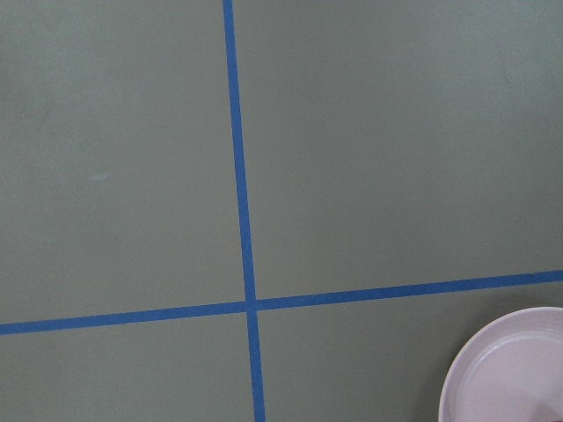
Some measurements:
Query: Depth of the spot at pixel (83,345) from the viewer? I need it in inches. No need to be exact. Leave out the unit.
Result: 15
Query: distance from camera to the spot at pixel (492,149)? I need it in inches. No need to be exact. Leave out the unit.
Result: 16
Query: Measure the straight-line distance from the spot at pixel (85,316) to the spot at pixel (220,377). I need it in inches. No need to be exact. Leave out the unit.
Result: 6
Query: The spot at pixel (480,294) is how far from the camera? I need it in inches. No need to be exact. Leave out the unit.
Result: 15
